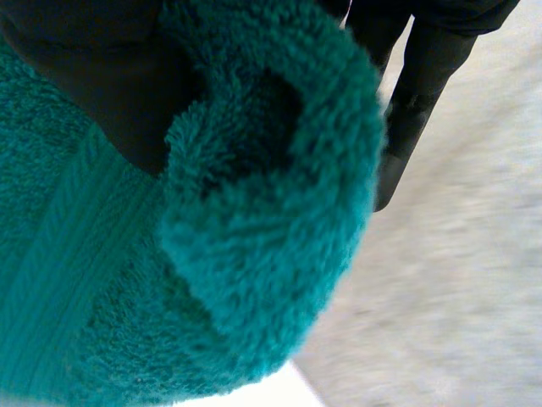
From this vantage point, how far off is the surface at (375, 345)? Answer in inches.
About 20.8 in
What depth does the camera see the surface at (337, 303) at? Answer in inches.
About 22.3 in
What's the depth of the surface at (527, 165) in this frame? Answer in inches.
About 20.4 in
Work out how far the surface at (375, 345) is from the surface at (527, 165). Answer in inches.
About 14.6 in
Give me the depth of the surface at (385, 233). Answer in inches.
About 22.3 in
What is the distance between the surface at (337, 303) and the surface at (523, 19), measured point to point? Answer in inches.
About 23.2 in
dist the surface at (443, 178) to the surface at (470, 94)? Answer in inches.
About 6.3 in
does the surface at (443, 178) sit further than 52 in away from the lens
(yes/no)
No
